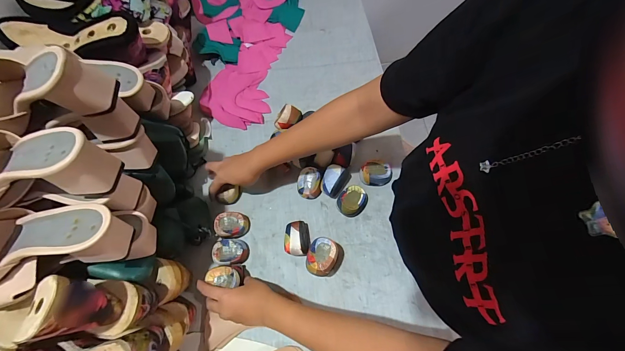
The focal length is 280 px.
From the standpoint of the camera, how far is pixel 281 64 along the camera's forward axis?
0.693 meters

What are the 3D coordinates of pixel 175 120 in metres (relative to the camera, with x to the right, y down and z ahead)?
(-0.278, -0.111, 0.565)

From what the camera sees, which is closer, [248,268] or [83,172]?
[83,172]

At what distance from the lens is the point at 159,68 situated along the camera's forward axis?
493mm

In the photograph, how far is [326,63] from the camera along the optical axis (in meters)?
0.686

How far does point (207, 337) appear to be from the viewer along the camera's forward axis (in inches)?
19.70

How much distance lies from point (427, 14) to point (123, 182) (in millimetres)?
1506

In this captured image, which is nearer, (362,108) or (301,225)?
(362,108)

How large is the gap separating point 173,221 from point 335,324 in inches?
12.06

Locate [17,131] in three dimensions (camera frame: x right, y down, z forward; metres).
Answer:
(-0.348, -0.052, 0.329)

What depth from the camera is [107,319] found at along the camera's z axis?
0.317m

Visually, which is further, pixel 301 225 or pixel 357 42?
pixel 357 42

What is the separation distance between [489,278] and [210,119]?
608 mm

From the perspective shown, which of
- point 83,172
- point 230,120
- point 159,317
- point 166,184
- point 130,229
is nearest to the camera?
point 83,172

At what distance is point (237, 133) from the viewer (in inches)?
25.05

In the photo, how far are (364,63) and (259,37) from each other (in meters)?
0.270

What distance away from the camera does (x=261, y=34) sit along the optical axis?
705 mm

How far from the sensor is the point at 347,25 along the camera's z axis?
28.86 inches

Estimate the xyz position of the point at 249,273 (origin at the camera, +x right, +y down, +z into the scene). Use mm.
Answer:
(-122, 191, 541)

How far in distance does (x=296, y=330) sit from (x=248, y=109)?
0.468 meters

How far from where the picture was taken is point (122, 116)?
38.0cm

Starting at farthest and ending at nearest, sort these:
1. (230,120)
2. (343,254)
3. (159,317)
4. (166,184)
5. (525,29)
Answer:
(230,120)
(343,254)
(166,184)
(159,317)
(525,29)

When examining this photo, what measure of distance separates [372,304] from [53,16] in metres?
0.750
